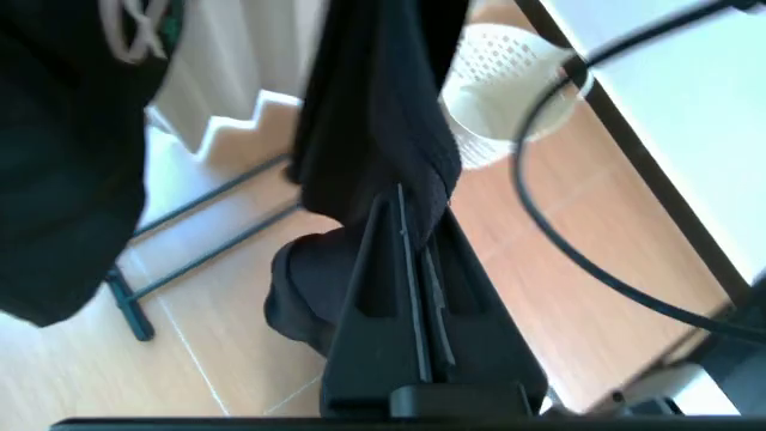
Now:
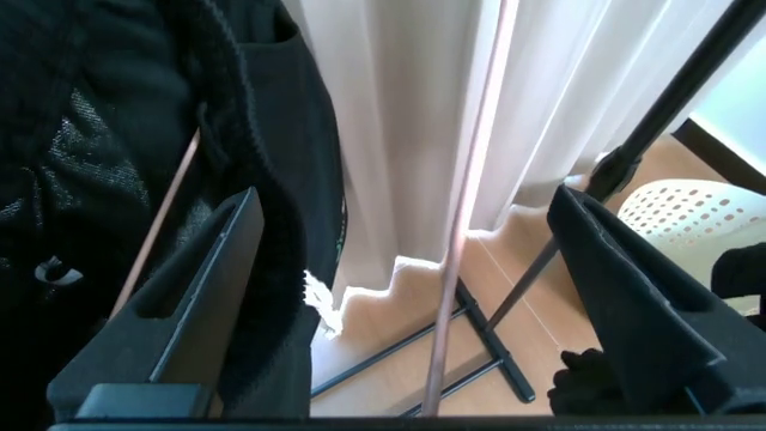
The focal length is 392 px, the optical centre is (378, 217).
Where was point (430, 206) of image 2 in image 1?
[282, 28]
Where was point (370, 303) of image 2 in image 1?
[237, 134]
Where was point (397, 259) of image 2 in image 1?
[262, 93]
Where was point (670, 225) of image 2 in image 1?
[491, 71]
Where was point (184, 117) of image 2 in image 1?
out of view
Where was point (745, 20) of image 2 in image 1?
out of view
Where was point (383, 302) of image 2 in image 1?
[250, 133]
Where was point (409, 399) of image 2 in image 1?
[273, 212]
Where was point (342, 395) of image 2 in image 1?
[212, 211]
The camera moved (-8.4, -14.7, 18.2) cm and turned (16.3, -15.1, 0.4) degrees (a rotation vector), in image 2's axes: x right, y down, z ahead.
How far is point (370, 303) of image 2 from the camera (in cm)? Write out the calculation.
In image 1: (237, 134)
Lens distortion: small
Corrected for the turn = (237, 134) rotated by (-16.3, 15.1, -0.4) degrees = (348, 249)
Shift in y = 249 − 303 = -54 px
Pixels from centre = 249 − 217 = 32 px
Depth = (focal length × move down − pixels from centre × move ahead) / shift = (392 × (-14.7) − 32 × 18.2) / (-54) = (-5762.4 − 582.4) / (-54) = -6344.8 / (-54) = 117.5 cm
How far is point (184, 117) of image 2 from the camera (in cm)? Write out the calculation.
In image 1: out of view, so can't triangulate
Estimated depth ≈ 20.8 cm
